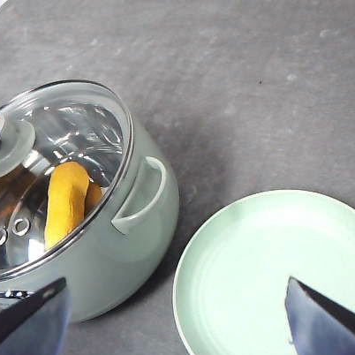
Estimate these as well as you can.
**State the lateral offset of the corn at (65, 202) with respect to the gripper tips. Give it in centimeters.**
About 12.2 centimeters to the left, I think.

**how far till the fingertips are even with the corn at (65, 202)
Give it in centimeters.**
Estimated 28.8 centimeters.

